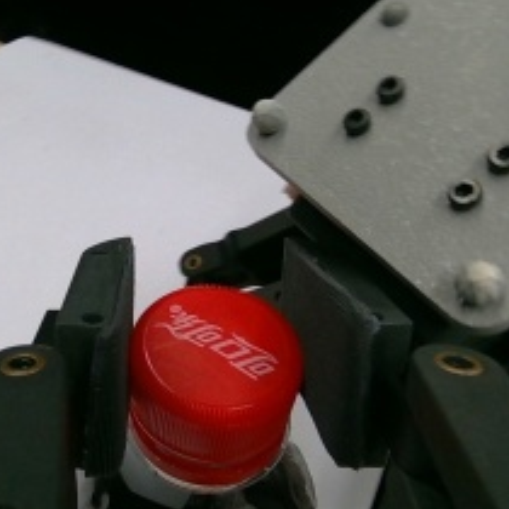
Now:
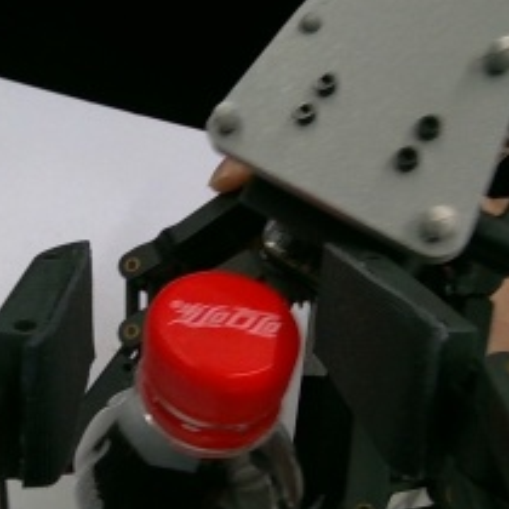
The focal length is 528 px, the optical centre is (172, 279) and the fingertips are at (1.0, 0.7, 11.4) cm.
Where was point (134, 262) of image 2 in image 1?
[195, 260]
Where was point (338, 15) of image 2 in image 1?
[430, 7]
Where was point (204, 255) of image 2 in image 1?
[276, 272]
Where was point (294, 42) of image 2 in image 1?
[369, 35]
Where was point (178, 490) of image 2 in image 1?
out of view
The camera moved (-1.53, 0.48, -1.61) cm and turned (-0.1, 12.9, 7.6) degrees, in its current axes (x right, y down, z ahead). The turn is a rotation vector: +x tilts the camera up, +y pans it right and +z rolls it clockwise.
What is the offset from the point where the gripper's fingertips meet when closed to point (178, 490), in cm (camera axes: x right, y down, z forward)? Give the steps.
In image 1: out of view, so can't triangulate
Depth by eye ≈ 12.2 cm
Right of the camera = (x - centre x) · depth / focal length = (178 - 172) · 12.2 / 528 = 0.1 cm
Down from the camera = (y - centre y) · depth / focal length = (490 - 279) · 12.2 / 528 = 4.9 cm
From the fingertips = (right, down, depth) - fingertips = (0.1, 4.9, 12.2) - (1.0, 0.7, 11.4) = (-0.9, 4.2, 0.8) cm
Would closing now pinch that exact spot? no
